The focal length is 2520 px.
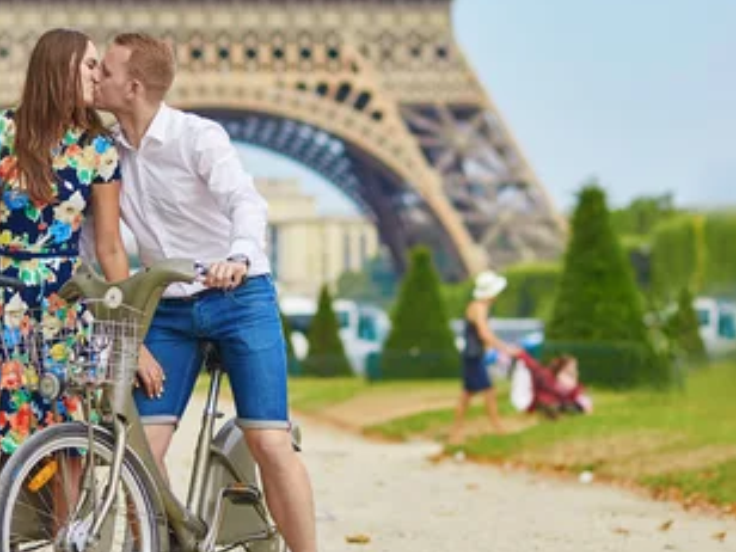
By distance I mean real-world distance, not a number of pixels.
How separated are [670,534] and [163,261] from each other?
21.2 ft

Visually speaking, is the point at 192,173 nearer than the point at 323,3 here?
Yes

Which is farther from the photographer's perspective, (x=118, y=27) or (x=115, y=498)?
(x=118, y=27)

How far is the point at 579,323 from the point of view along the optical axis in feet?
99.8

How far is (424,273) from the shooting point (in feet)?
134

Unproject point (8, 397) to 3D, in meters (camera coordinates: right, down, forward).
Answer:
(-1.04, 0.35, 7.24)

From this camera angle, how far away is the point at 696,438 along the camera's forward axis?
747 inches

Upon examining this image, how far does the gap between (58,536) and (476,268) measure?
50.4 metres

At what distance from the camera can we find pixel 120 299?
6903 mm

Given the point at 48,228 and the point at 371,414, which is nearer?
the point at 48,228

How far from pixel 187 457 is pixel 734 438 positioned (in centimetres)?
412

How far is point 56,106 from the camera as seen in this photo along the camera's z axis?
7.18 metres

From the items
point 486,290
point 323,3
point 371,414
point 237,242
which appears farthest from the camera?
point 323,3

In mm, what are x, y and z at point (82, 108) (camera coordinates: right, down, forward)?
(-822, -481, 7223)

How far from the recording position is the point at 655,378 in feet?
94.1

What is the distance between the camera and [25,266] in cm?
720

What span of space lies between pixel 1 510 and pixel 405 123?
5220 cm

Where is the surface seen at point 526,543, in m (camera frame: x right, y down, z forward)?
(0.76, 1.28, 12.14)

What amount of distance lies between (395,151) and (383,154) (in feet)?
1.00

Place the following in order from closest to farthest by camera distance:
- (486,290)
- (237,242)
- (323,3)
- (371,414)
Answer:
(237,242)
(486,290)
(371,414)
(323,3)

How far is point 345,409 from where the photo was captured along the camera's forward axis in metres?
30.9

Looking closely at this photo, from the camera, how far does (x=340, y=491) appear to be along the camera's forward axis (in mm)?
16192

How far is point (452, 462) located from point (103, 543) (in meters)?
13.1
